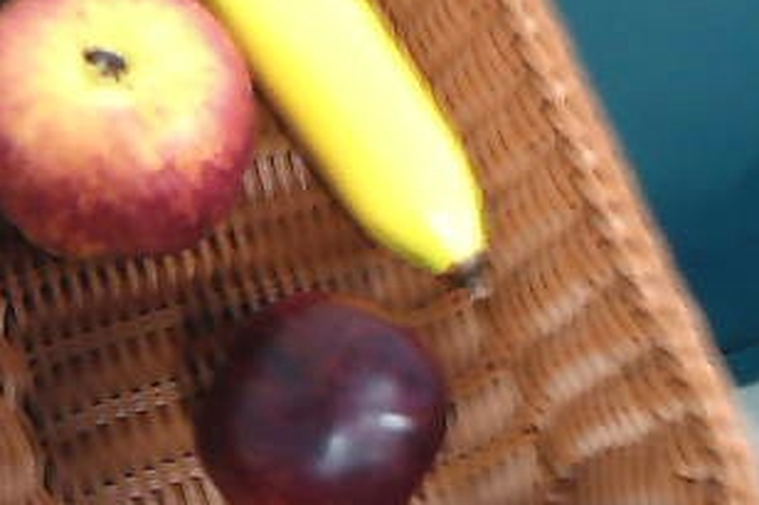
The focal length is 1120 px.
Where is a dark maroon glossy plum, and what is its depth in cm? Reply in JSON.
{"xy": [324, 420], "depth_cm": 24.9}
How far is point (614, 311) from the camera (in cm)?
29.1
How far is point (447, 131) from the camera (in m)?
0.30
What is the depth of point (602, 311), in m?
0.29
